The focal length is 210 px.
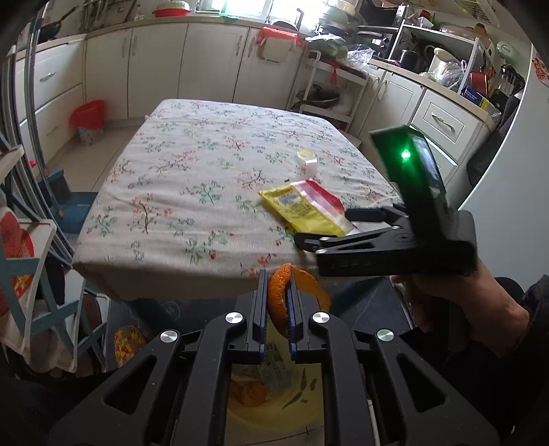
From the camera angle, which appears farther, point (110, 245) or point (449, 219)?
point (110, 245)

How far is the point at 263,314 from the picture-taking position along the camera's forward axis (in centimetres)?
8.2

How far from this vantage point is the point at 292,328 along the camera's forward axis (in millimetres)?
75

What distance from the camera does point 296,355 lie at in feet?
0.21

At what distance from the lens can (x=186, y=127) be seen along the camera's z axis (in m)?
0.35

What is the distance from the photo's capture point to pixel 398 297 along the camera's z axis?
0.72m

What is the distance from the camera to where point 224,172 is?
282 millimetres

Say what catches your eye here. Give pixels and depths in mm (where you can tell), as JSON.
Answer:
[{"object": "bin", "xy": [274, 404], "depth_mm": 346}, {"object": "red bucket", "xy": [88, 120]}, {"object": "table", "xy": [192, 191], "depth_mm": 238}]

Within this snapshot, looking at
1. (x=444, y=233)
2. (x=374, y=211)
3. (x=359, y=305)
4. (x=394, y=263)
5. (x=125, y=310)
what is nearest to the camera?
(x=444, y=233)

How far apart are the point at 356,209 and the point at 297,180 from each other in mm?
110

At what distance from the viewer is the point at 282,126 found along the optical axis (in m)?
0.47

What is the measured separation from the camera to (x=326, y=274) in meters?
0.15

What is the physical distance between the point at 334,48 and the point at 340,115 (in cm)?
44.1

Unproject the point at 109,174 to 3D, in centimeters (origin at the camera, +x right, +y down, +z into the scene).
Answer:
(-22.3, -6.7, 22.0)

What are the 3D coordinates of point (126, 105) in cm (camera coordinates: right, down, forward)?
(-98.2, -78.8, 100.2)

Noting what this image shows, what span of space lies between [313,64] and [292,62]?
22.5 cm

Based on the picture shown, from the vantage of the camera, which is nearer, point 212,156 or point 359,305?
point 212,156

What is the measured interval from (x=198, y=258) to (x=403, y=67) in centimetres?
149.1
